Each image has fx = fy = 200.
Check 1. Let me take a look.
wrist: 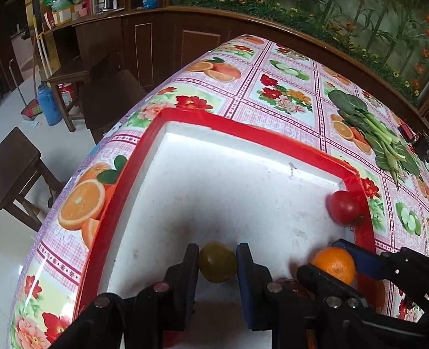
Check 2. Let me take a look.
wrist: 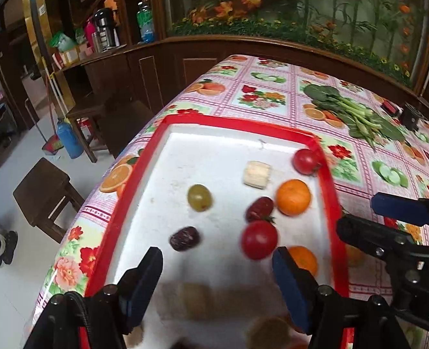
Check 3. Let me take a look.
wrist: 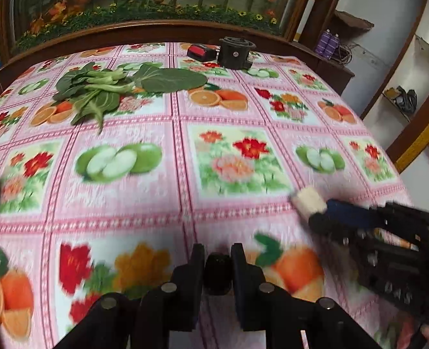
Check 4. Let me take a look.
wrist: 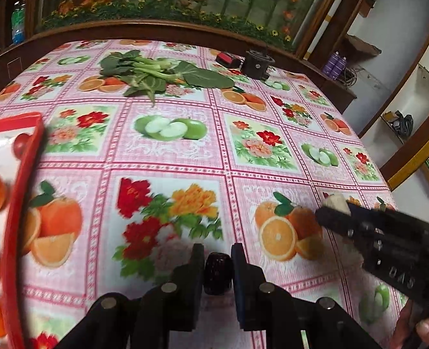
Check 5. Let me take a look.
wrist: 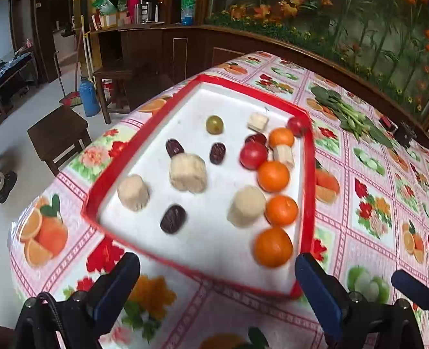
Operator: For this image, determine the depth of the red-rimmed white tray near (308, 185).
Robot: 21 centimetres
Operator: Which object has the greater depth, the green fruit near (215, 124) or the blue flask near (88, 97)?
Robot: the blue flask
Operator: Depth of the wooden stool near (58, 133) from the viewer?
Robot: 65 centimetres
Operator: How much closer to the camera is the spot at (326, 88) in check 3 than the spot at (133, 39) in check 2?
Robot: 67 centimetres
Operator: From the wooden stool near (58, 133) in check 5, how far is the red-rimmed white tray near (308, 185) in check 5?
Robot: 92 centimetres
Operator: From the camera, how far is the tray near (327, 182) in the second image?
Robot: 19 centimetres
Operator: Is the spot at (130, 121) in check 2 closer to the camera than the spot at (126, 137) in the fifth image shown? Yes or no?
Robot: no
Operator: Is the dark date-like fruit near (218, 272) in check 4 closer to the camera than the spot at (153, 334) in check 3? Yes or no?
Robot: no
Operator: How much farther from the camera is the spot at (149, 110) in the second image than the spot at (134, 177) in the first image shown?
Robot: 77 centimetres
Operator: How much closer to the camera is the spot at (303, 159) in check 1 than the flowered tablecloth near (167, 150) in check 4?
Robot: 3 centimetres
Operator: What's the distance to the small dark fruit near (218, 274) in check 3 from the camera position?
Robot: 10 centimetres
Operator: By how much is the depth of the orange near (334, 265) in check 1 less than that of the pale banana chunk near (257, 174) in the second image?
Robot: 9 centimetres
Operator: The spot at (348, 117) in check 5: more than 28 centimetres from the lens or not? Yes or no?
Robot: yes
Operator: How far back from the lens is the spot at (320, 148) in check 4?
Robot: 31 centimetres
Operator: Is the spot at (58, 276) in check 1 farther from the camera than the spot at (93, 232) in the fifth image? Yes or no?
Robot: no
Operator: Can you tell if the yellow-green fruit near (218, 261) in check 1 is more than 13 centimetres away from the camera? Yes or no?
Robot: no
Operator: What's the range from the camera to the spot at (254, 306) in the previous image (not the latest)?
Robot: 6 centimetres
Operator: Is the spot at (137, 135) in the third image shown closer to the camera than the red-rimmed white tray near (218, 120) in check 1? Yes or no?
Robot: no
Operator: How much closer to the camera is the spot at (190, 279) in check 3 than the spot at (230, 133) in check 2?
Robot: 18 centimetres
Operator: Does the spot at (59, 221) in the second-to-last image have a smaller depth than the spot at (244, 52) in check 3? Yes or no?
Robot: yes
